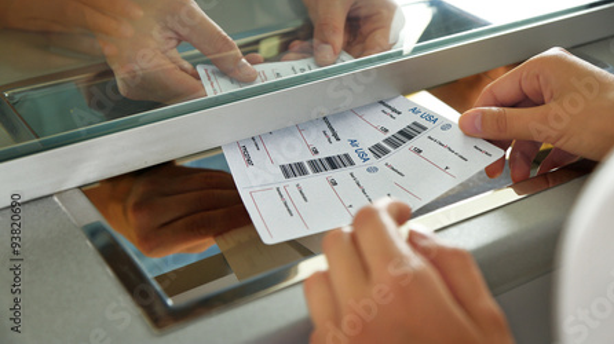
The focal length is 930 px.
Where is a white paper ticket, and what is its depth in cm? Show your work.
Location: (350, 165)
Edge pixels: (240, 187), (499, 149)
Apparent size = √((499 − 240)² + (187 − 149)²) = 262 px
Real size ≈ 17.5 cm
Distance = focal length × real size / apparent size = 930 × 17.5 / 262 = 62.1 cm
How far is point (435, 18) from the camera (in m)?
0.719
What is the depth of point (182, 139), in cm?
62.2
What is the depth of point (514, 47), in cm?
72.8
